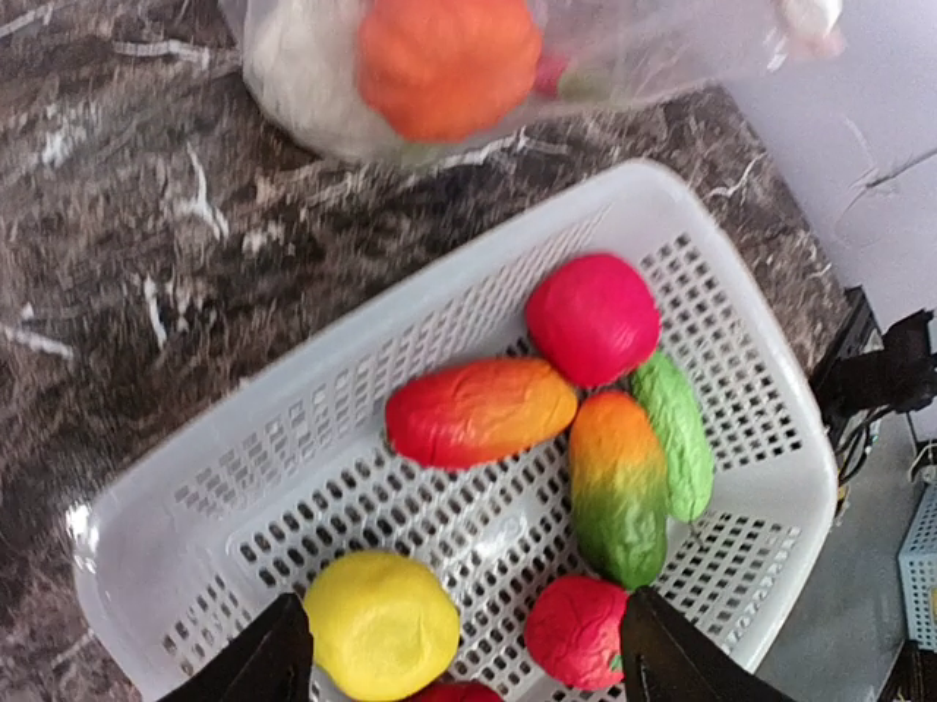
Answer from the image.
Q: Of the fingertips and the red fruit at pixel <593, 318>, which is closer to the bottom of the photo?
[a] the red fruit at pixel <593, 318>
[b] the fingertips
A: [b]
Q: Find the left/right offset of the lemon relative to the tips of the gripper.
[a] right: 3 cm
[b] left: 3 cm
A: [b]
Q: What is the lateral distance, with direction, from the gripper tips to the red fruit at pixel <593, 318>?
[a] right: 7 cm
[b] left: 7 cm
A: [a]
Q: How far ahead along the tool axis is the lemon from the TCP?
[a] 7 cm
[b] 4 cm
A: [a]
